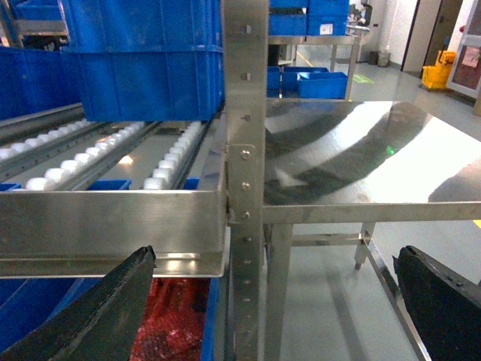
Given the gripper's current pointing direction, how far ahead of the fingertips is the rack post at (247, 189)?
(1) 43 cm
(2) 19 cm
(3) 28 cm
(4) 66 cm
3
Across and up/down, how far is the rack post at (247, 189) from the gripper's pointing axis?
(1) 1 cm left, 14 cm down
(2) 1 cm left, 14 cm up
1
